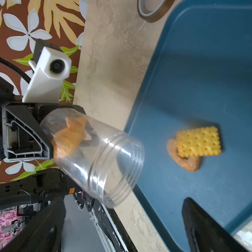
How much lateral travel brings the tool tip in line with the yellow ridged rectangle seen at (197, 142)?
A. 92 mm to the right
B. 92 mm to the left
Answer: A.
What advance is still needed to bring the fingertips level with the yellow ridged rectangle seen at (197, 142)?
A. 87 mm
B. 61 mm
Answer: A.
